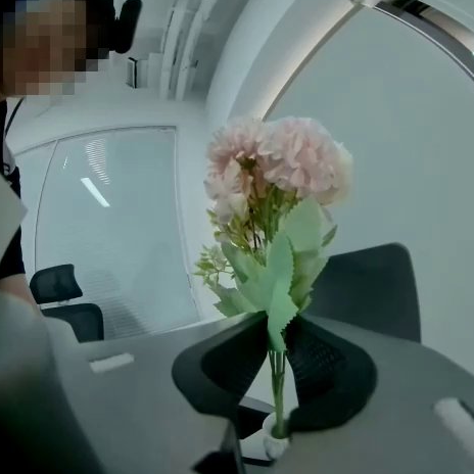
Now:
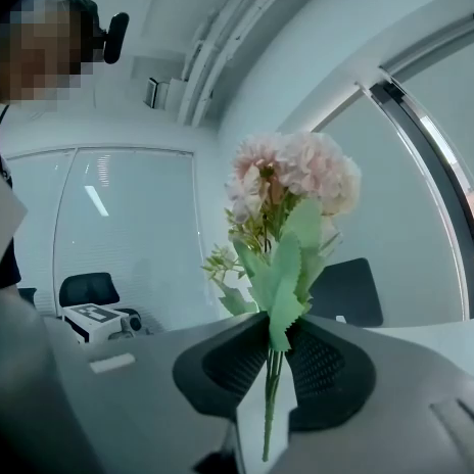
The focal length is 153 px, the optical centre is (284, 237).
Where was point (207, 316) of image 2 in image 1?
[189, 311]
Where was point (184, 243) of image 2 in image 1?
[162, 227]
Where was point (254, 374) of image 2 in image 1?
on the gripper
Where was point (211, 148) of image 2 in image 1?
[198, 120]
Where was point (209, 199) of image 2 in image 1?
[192, 175]
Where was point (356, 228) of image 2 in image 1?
[376, 189]
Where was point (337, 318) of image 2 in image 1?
hidden
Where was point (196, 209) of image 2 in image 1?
[177, 188]
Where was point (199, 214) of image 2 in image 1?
[180, 192]
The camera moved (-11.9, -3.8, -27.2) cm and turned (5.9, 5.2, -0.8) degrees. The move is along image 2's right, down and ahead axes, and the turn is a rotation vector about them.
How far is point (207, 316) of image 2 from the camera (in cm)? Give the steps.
In image 1: (189, 311)
Lens distortion: too large to triangulate
Depth: about 100.0 cm
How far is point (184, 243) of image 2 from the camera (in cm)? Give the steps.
In image 1: (162, 227)
Lens distortion: too large to triangulate
Depth: about 107.5 cm
